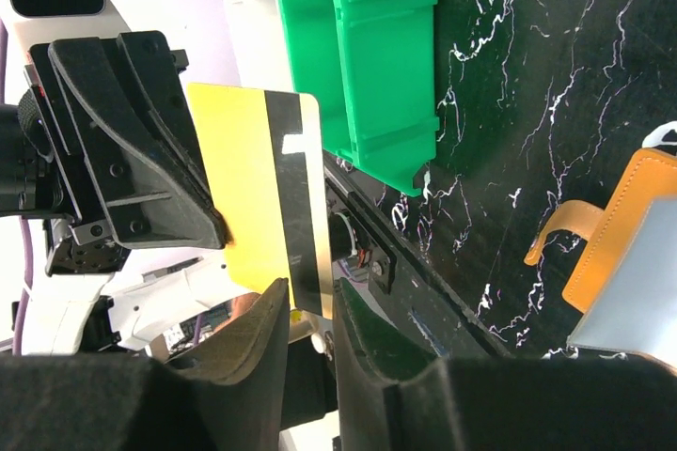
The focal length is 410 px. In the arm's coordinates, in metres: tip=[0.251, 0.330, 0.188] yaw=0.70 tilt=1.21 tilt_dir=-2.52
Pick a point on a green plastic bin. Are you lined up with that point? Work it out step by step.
Green plastic bin: pixel (359, 41)
Where the gripper would land if lowered vertically: (616, 185)
Error right in the image: about -0.160 m
Error up in the image: about 0.015 m
Image right, in the arm's axes = (cos(yaw), sin(yaw)) = (cos(0.70), sin(0.70)) = (0.765, 0.644)
Image up, in the arm's axes = (-sin(yaw), cos(yaw)) = (-0.644, 0.765)
Move = error right * image right + error up * image up = -0.160 * (0.765, 0.644) + 0.015 * (-0.644, 0.765) = (-0.132, -0.092) m
New position = tip + move = (0.251, 0.330) + (-0.132, -0.092) = (0.119, 0.238) m
Length of the move = sqrt((-0.132)^2 + (-0.092)^2) = 0.161 m
Lined up (within 0.02 m)? 0.161 >= 0.02, so no
